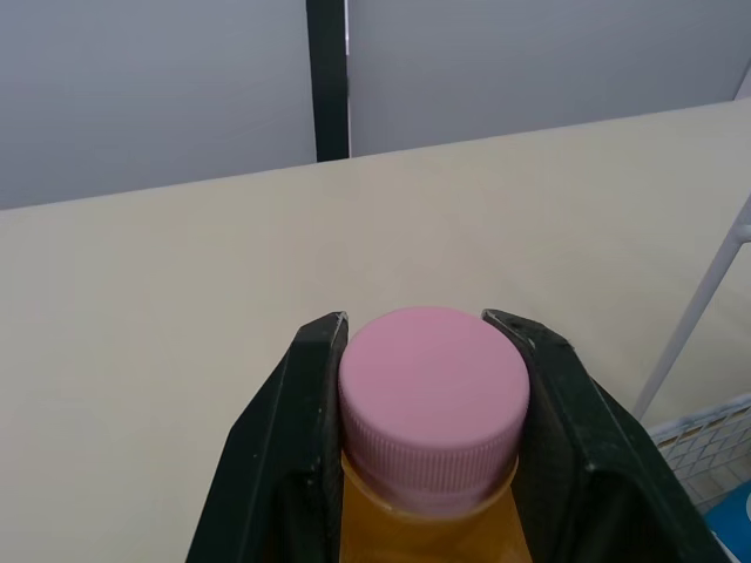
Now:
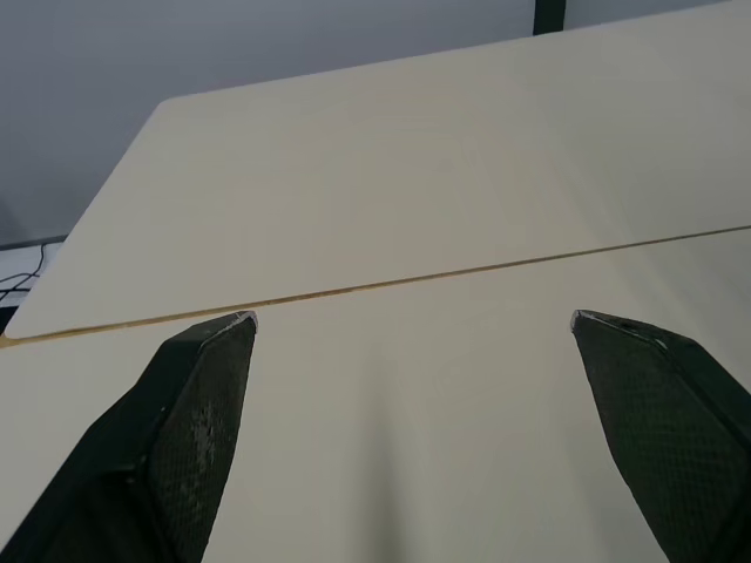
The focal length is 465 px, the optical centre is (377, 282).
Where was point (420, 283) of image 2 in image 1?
out of view
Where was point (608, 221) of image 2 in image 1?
hidden
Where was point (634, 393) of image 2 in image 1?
on the gripper
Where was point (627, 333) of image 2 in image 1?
on the gripper
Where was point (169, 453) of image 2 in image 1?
on the gripper
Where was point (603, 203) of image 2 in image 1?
hidden
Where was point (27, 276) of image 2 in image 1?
out of view
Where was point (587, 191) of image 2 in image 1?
hidden
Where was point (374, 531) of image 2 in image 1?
out of view
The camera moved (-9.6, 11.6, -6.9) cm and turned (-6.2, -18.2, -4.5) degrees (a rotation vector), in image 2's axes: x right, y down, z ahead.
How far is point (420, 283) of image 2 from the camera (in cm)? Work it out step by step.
In image 1: out of view, so can't triangulate
Depth ≈ 27.0 cm
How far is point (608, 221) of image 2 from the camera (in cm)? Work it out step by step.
In image 1: hidden, so can't triangulate
Depth ≈ 28.6 cm
